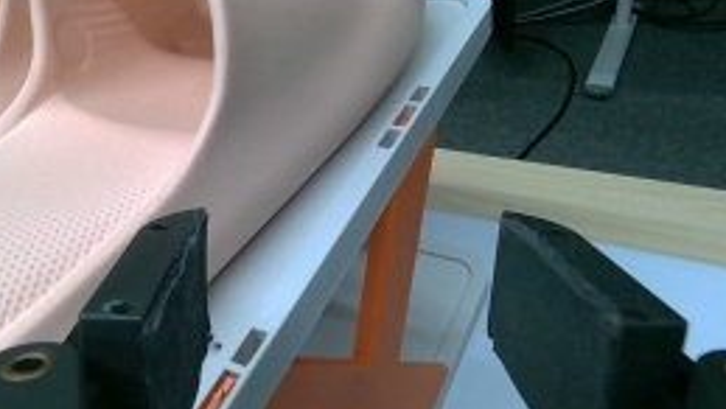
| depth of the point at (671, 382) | 0.073 metres |
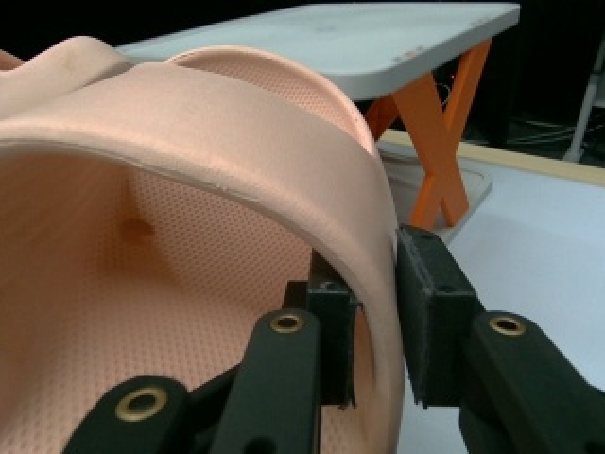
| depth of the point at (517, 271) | 0.317 metres |
